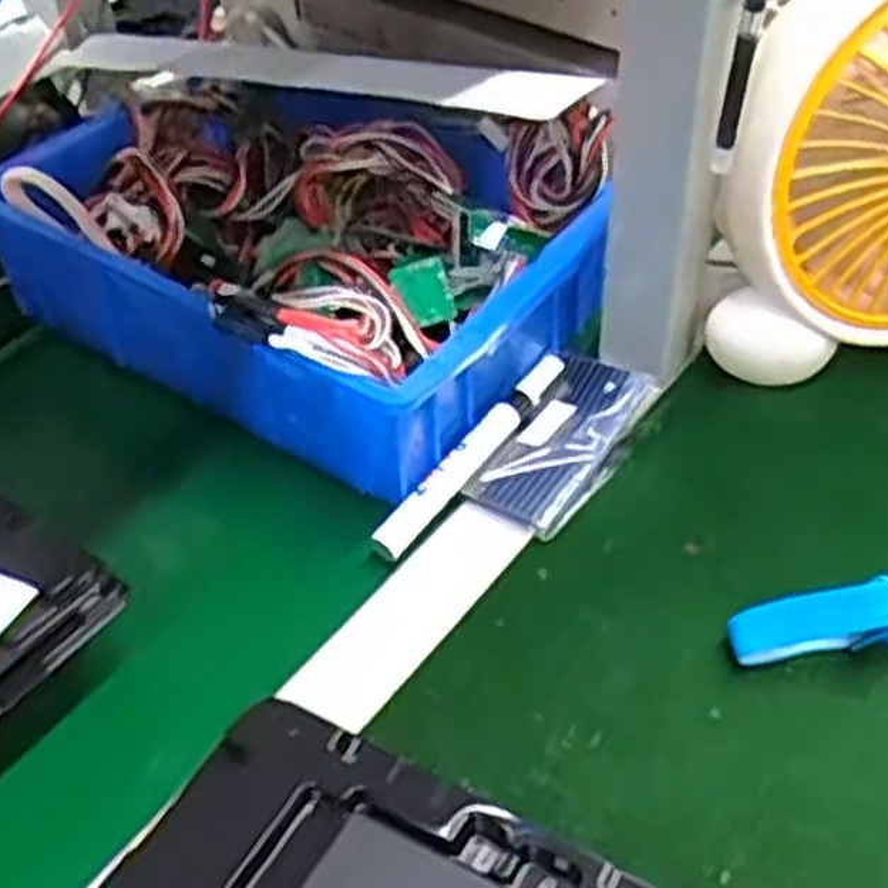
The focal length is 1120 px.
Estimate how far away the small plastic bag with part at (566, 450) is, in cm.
56.5
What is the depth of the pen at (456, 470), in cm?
55.0
